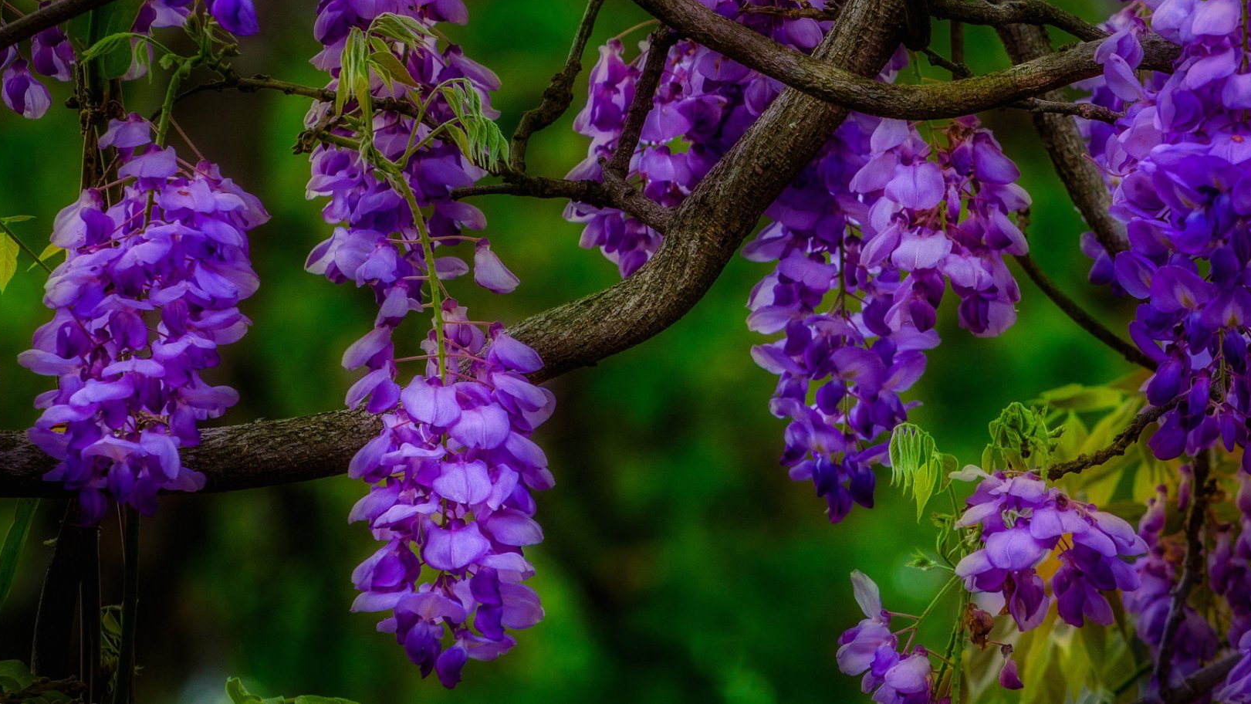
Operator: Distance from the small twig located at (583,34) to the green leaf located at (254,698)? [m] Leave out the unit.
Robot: 0.419
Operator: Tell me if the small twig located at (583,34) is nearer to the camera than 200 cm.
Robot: Yes.
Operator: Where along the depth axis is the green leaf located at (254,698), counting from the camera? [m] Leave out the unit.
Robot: 1.101
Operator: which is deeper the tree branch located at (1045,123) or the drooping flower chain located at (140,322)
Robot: tree branch
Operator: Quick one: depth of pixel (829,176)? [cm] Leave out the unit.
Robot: 112.9
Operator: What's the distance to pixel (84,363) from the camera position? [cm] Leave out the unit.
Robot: 94.9
